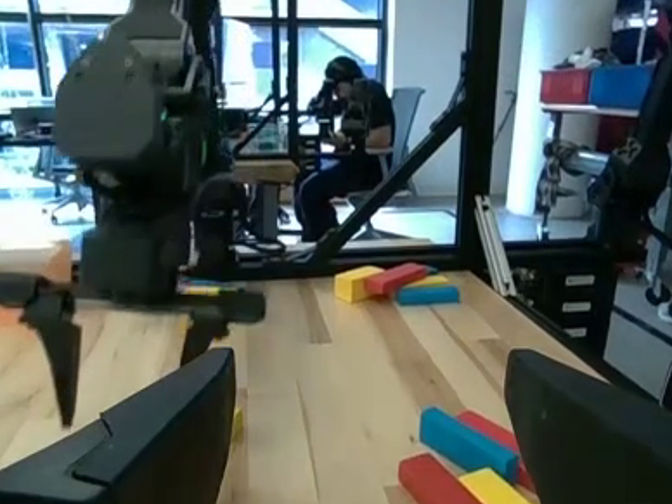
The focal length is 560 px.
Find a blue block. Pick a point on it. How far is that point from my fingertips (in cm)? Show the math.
Where the fingertips would meet: at (375, 377), depth: about 11.0 cm
Blue block: at (463, 445), depth: about 37.7 cm
Forward = object depth - fingertip depth = 37.7 - 11.0 = 26.7 cm
Right of the fingertips: about 8.4 cm
Down from the fingertips: about 9.3 cm
Distance = sqrt(forward^2 + right^2 + down^2) = sqrt(26.7^2 + 8.4^2 + 9.3^2) = 29.5 cm
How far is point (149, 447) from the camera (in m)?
0.066
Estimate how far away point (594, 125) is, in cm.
378.2
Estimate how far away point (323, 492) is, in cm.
35.8
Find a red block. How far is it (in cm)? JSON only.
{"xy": [447, 501], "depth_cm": 32.9}
